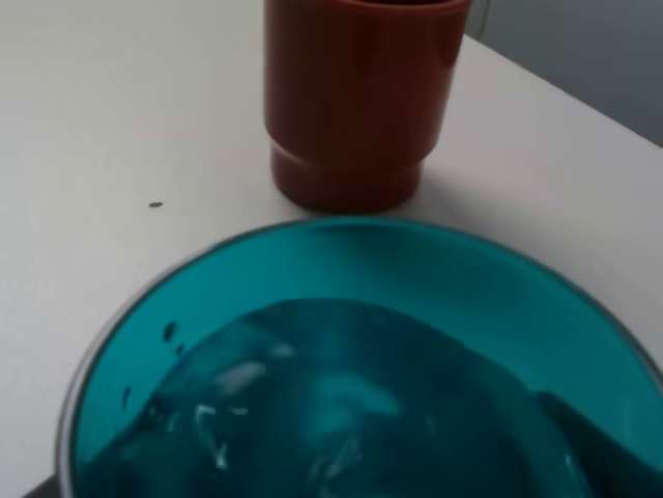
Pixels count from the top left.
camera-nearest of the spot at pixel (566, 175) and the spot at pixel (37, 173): the spot at pixel (37, 173)
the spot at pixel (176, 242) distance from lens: 23.9 centimetres
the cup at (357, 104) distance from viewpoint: 23.5 centimetres
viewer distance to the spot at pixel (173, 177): 27.2 centimetres
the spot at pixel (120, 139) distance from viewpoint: 29.2 centimetres
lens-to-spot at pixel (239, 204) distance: 26.3 centimetres
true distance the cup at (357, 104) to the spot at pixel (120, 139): 12.1 centimetres
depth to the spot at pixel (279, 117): 25.0 centimetres
